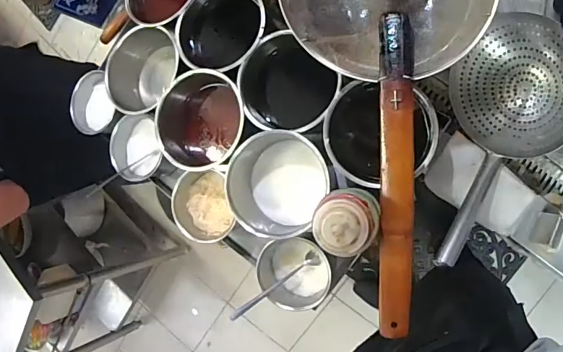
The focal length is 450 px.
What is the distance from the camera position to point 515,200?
0.646 meters

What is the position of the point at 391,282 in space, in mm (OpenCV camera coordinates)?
(137, 136, 542)

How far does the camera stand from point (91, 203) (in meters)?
1.611

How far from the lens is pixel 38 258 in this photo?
4.545ft

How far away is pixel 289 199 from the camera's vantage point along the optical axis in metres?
0.739

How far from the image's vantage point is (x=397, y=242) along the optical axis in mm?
545

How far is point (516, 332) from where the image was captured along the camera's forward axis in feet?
1.607

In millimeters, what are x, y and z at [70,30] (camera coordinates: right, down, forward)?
(-1106, -728, 2014)

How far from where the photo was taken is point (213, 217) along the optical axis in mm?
765

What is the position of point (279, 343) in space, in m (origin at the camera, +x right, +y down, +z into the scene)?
(-0.018, 0.640, 1.624)

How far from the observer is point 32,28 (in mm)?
2104

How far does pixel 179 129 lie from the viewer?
750 millimetres
